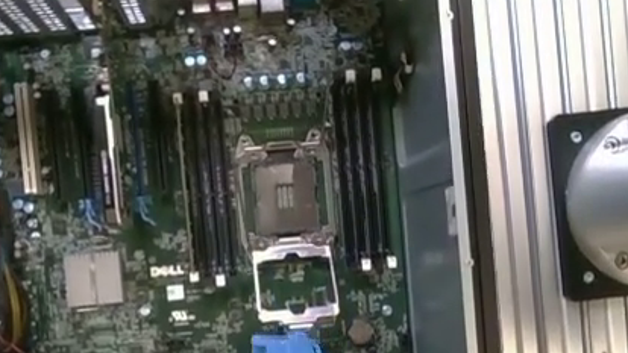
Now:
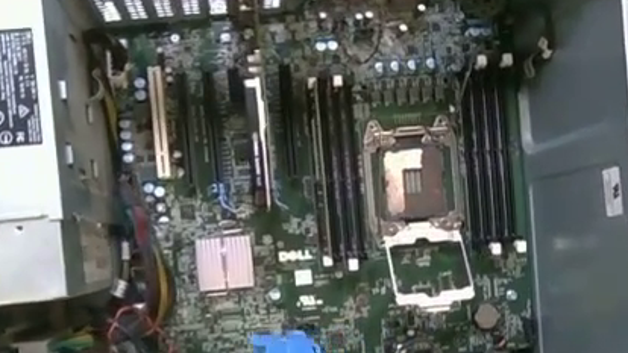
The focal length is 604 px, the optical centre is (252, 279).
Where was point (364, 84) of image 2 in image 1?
[236, 98]
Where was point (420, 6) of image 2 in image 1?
[290, 21]
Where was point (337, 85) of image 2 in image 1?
[204, 100]
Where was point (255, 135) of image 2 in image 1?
[104, 153]
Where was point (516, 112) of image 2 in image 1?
[390, 127]
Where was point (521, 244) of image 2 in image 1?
[391, 260]
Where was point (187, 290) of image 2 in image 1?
[59, 305]
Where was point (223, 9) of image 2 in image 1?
[90, 25]
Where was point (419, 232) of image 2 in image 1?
[289, 247]
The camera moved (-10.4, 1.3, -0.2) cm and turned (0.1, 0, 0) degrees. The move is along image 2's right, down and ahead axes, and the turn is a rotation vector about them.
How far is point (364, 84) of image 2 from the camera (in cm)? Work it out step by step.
In image 1: (236, 98)
Lens distortion: small
Corrected for the turn = (236, 98) rotated by (-0.1, 0, 0) degrees = (236, 99)
Shift in x = 236 - 364 = -128 px
Pixels from centre = 236 - 252 = -16 px
Depth = (focal length × move right - pixels from centre × move ahead) / shift = (604 × (-10.4) - (-16) × (-0.2)) / (-128) = (-6281.6 - 3.2) / (-128) = -6284.8 / (-128) = 49.1 cm
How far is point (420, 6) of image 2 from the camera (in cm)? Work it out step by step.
In image 1: (290, 21)
Lens distortion: small
Corrected for the turn = (290, 21) rotated by (-0.1, 0, 0) degrees = (290, 22)
Shift in x = 290 - 420 = -130 px
Pixels from centre = 290 - 252 = 38 px
Depth = (focal length × move right - pixels from centre × move ahead) / shift = (604 × (-10.4) - 38 × (-0.2)) / (-130) = (-6281.6 - (-7.6)) / (-130) = -6274 / (-130) = 48.3 cm
